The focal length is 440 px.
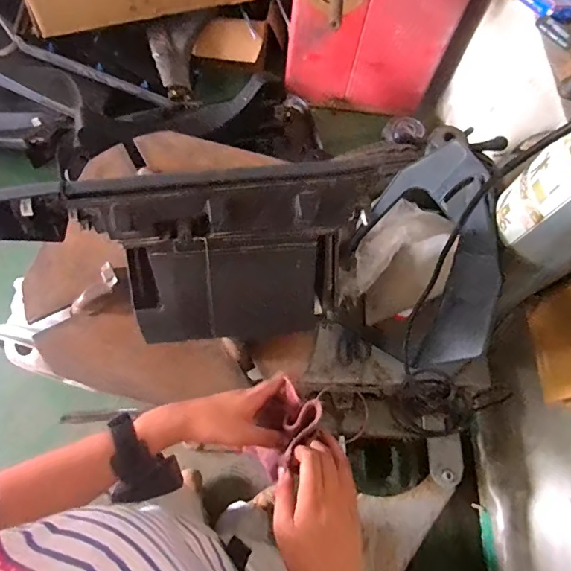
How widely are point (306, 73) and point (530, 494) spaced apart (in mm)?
1548

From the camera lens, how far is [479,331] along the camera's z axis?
0.694 m

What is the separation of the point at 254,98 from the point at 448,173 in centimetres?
92.5

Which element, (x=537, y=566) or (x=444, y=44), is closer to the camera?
(x=537, y=566)

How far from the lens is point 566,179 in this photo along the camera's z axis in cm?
57.5

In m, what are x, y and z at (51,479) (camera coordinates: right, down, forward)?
(-0.216, 0.178, 0.406)

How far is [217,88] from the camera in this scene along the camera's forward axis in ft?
5.786

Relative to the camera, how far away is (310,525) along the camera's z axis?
15.97 inches

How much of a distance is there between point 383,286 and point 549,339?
31.6 centimetres

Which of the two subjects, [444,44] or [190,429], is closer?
[190,429]

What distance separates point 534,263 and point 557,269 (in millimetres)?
36

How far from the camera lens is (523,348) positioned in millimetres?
979

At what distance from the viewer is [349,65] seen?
1.650 meters

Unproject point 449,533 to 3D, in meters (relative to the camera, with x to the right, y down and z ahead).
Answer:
(0.567, 0.860, 1.615)

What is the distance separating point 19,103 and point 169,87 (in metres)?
0.586

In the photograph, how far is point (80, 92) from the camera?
5.251ft

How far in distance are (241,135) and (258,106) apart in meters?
0.122

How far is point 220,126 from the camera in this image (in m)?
1.530

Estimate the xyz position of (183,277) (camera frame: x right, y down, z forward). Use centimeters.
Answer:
(-14.7, -1.2, 63.1)

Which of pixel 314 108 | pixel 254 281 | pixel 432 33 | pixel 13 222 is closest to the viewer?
pixel 13 222

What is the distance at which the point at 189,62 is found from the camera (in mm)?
1671

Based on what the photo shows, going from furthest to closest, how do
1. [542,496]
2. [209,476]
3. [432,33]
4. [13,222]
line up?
[432,33] → [209,476] → [542,496] → [13,222]

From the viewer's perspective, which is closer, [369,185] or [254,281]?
[369,185]
